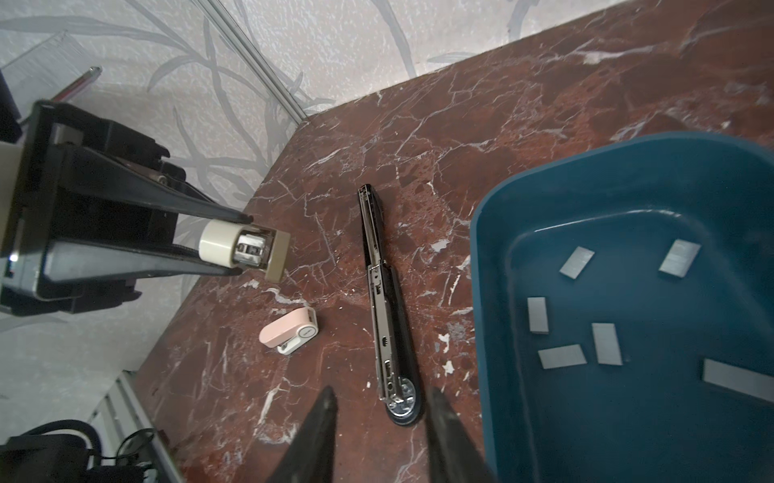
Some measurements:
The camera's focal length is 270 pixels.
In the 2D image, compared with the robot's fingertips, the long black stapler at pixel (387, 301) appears higher.
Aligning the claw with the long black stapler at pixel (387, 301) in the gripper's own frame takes 1.4 cm to the right and 8.9 cm down.
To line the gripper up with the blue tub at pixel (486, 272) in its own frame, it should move 8.9 cm to the right and 2.9 cm down.
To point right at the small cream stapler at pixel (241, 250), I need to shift 6.8 cm to the left and 2.1 cm up.
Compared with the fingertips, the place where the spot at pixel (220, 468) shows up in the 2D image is lower.
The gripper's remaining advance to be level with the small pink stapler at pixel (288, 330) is 18.5 cm.
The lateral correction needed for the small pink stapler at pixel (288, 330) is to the left.
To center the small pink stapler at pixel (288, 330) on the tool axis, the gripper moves 10.2 cm to the left and 14.5 cm down.
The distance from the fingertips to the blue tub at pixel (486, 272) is 15.3 cm.
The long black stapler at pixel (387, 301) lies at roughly 28.1 cm from the camera.
